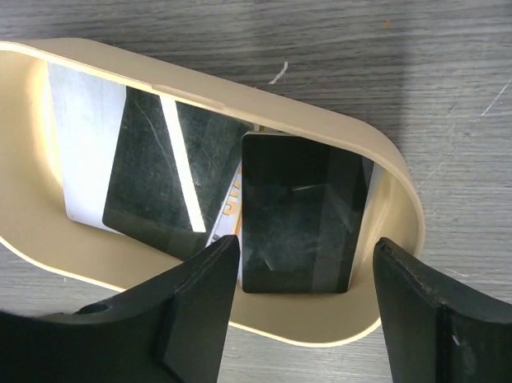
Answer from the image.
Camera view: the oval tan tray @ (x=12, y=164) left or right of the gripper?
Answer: Left
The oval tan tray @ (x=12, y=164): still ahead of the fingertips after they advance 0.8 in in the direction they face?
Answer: Yes
